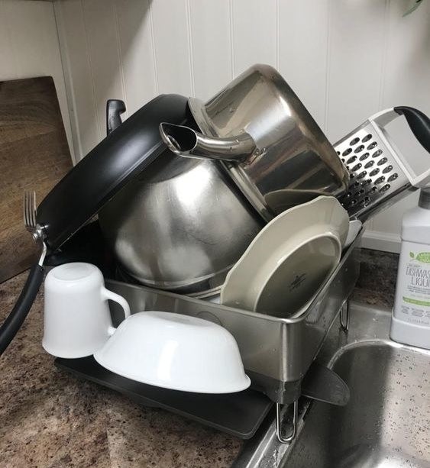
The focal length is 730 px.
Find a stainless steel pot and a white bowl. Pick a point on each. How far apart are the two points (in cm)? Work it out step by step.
Stainless steel pot: at (263, 143), depth ≈ 76.2 cm
White bowl: at (175, 354), depth ≈ 69.4 cm
Offset in the image plane ≈ 22.6 cm
Depth offset = 76.2 − 69.4 = 6.8 cm
Total distance = √(offset in the image plane² + depth offset²) = √(22.6² + 6.8²) = 23.6 cm
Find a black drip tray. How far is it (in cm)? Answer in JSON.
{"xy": [182, 403], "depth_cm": 76.4}
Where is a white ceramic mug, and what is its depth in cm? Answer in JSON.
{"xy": [77, 311], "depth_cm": 78.3}
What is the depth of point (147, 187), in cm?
77.3
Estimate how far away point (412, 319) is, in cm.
92.6
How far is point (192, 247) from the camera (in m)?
0.775
